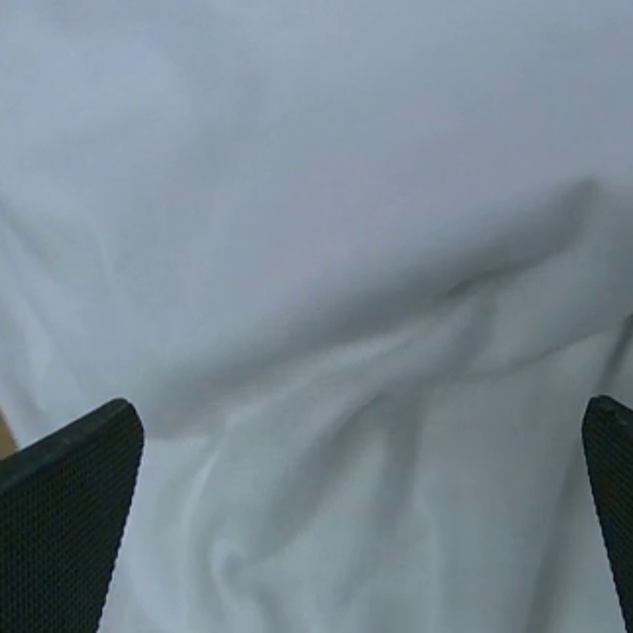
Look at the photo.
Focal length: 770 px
how much further does the gripper need to advance to be level with the white cloth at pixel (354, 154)
a. 3.5 cm b. 8.6 cm c. 5.5 cm

b. 8.6 cm

